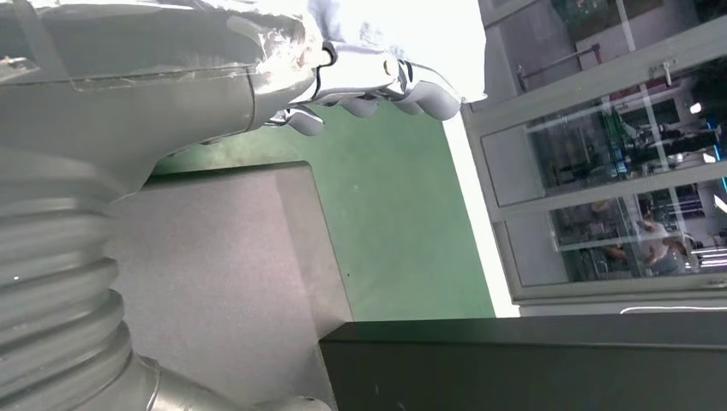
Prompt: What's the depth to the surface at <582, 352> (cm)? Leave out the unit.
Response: 17.3

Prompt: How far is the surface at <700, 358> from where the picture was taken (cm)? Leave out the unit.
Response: 14.7

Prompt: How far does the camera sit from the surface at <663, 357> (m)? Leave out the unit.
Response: 0.155

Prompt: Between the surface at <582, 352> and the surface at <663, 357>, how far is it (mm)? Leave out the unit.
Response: 30

